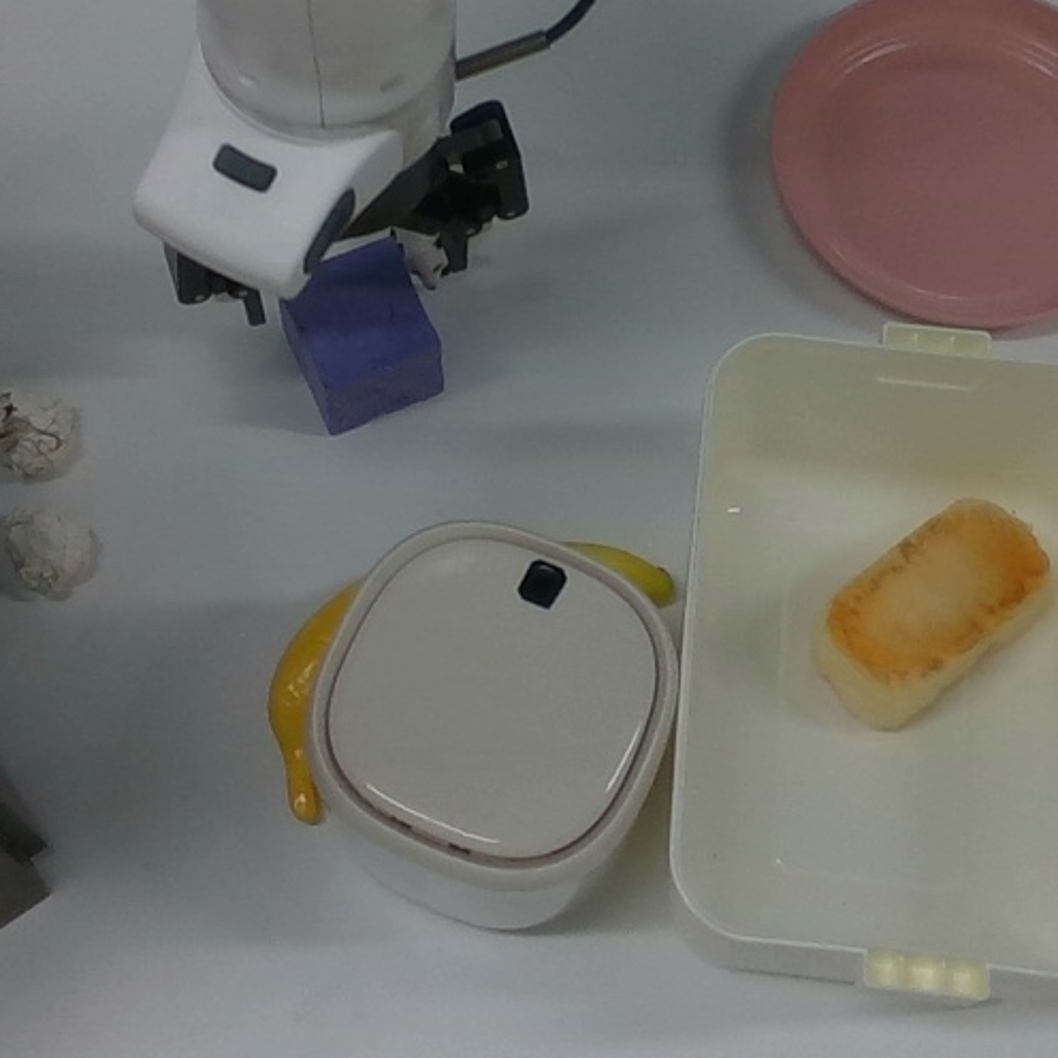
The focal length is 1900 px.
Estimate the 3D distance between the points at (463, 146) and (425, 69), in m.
0.131
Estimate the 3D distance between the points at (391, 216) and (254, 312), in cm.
12.8
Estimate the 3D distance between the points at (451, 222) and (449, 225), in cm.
0.2
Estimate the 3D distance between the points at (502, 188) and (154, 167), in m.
0.183
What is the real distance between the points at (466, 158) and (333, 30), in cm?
19.8
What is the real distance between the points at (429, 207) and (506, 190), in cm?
3.4
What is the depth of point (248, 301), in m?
0.813
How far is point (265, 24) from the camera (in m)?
0.576
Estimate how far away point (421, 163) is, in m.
0.712
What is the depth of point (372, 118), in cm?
63.5
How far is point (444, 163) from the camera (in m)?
0.764
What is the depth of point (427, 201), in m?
0.796
